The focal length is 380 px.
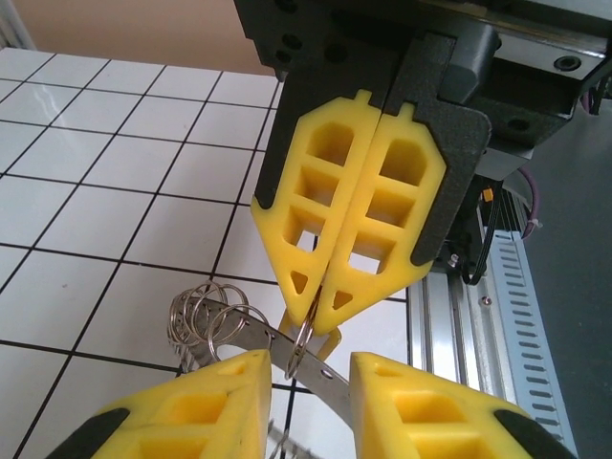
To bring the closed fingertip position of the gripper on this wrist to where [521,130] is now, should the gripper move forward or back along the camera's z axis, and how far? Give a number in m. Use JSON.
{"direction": "forward", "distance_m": 0.028}

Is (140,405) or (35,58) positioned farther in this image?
(35,58)

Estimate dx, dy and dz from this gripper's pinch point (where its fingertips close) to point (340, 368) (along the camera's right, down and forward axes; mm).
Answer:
(31, 87, 240)

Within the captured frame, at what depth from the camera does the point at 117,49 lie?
70.0 cm

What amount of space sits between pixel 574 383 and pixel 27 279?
0.53 metres

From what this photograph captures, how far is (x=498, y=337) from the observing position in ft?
1.17

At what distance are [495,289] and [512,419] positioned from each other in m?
0.37

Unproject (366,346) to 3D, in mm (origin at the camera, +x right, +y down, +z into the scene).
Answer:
(57, 106, 347)

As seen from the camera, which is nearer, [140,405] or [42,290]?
[140,405]

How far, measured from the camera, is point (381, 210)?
4.18 inches

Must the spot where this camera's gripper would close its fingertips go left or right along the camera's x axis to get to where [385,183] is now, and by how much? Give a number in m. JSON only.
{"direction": "right", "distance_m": 0.019}

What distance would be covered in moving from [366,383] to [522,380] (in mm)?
330

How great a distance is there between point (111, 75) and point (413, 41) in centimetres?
66.7

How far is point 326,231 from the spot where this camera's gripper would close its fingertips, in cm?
3.5

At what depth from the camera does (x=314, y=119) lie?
98mm

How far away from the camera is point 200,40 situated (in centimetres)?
66.8

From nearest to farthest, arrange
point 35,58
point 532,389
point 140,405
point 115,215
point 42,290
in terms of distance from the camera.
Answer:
point 140,405
point 532,389
point 42,290
point 115,215
point 35,58

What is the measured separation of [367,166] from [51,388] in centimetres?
35.0

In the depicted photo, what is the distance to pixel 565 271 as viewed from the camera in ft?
1.33

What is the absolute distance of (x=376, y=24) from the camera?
97 millimetres

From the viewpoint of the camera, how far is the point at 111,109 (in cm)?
56.0

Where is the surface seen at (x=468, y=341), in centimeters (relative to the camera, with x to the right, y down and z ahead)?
(15.3, 10.3, 35.2)

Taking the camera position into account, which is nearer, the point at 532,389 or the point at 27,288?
the point at 532,389

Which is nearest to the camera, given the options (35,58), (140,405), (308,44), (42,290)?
(140,405)

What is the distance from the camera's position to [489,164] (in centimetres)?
13.9

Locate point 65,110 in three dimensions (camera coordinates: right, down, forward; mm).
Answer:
(-354, -180, 556)

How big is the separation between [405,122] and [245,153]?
17.09 inches
